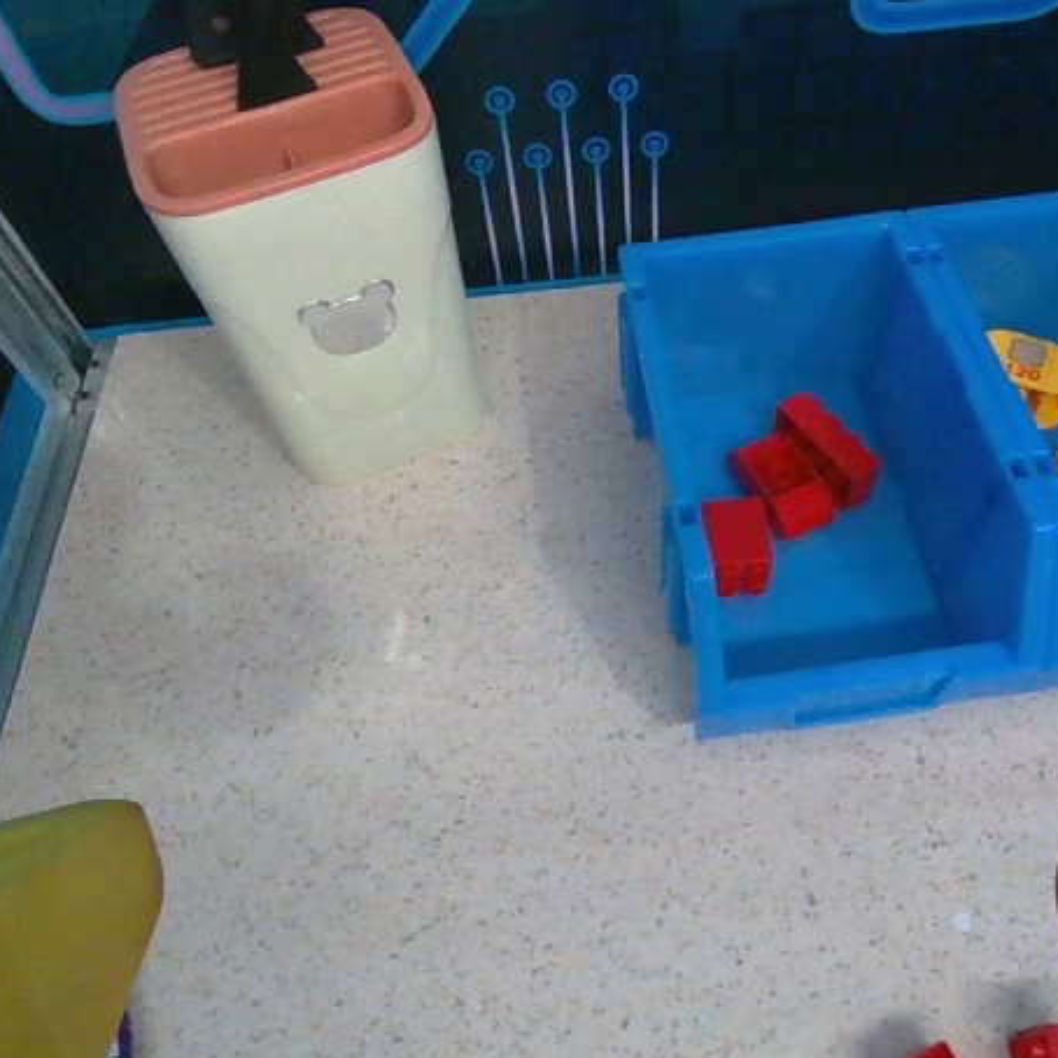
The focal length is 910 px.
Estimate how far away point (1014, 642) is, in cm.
38.9
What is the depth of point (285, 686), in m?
0.47
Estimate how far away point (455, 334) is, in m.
0.49
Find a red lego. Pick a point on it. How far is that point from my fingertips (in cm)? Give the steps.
Where the fingertips would meet: at (601, 853), depth ≈ 9.3 cm
Red lego: at (737, 532), depth ≈ 46.2 cm
Ahead = object depth - fingertip depth = 46.2 - 9.3 = 36.9 cm
Right of the fingertips ≈ 7.4 cm
Down from the fingertips ≈ -2.8 cm
Straight-line distance = sqrt(ahead^2 + right^2 + down^2) = sqrt(36.9^2 + 7.4^2 + (-2.8)^2) = 37.7 cm
